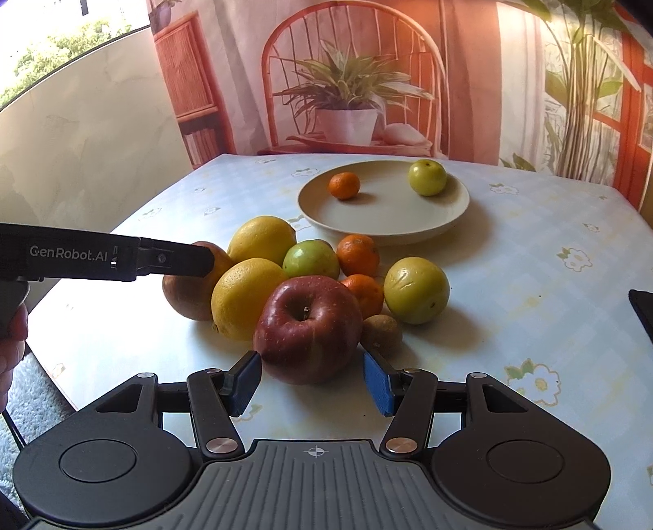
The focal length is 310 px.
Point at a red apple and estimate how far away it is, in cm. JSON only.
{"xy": [307, 335], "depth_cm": 13.0}
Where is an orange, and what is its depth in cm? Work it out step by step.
Position in the image: (357, 252)
Endpoints: (336, 254), (379, 255)
Span in the image = √((379 − 336)² + (255 − 254)²) = 43 px
Physical span ≈ 3.4 cm
Depth = focal length × physical span / span in the image = 310 × 3.4 / 43 = 24.5 cm
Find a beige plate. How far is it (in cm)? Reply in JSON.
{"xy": [386, 210], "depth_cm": 33.9}
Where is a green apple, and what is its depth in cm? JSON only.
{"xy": [427, 175], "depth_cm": 32.7}
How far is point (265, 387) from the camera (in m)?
0.197
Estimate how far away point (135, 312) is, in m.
0.281
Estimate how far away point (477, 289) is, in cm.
23.1
